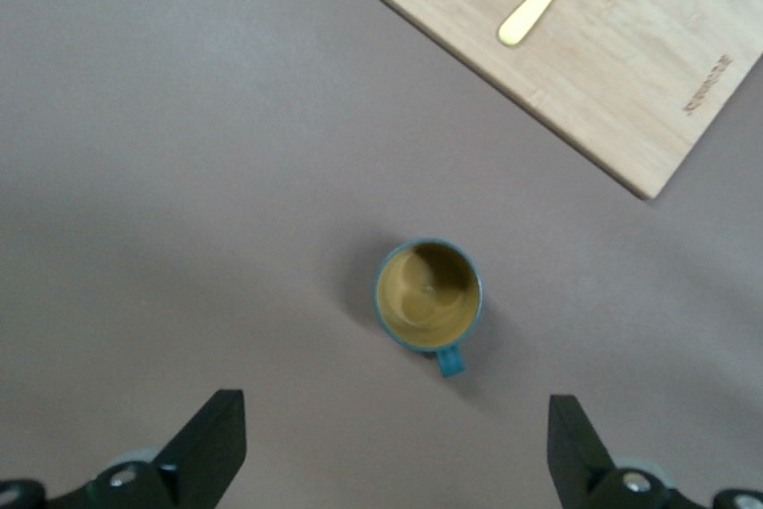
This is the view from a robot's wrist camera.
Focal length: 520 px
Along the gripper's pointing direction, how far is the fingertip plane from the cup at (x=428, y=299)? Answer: around 311 millimeters
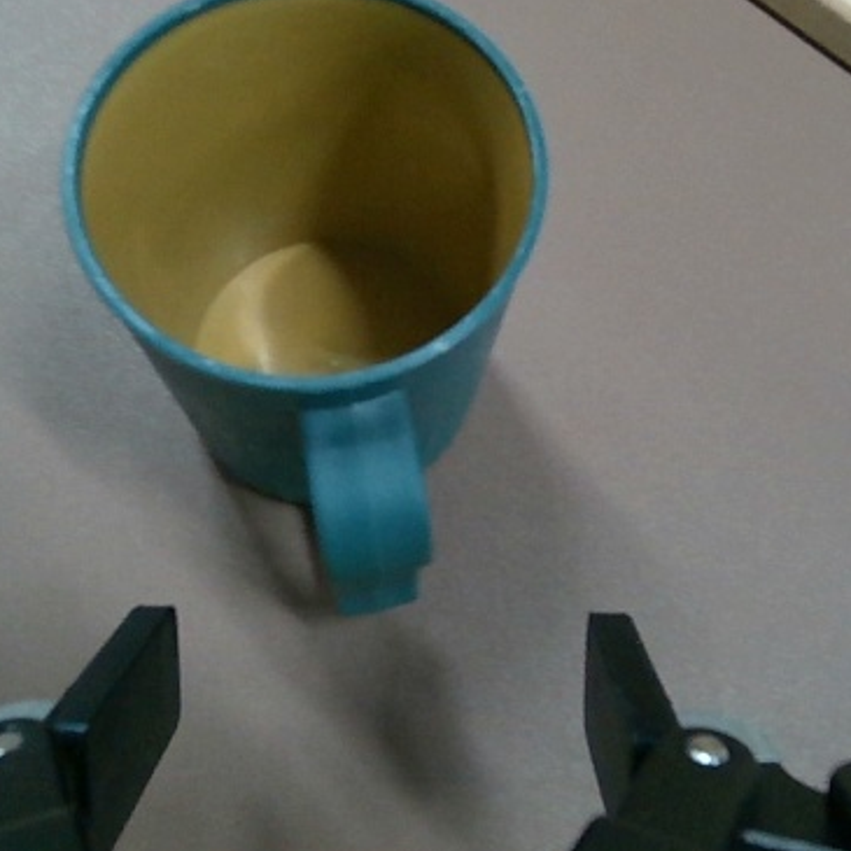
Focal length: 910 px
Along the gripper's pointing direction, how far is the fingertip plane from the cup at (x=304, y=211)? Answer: around 82 millimeters
